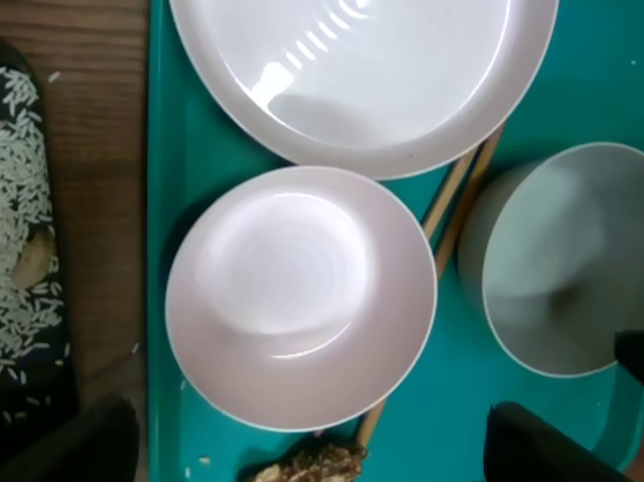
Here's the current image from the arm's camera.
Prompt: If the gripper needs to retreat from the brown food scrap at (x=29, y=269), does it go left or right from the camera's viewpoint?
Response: right

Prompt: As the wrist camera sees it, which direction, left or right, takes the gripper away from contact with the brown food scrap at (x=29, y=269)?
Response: right

